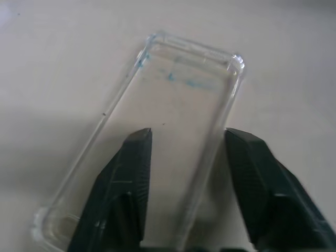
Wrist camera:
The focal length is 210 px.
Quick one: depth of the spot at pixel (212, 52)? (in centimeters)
12.2 cm.

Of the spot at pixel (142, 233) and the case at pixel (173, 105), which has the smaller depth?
The spot at pixel (142, 233).

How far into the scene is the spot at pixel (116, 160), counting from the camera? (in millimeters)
74 mm.

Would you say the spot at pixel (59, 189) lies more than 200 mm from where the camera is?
No.

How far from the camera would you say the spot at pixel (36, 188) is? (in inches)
3.5 in.

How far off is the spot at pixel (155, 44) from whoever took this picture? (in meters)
0.126 m.

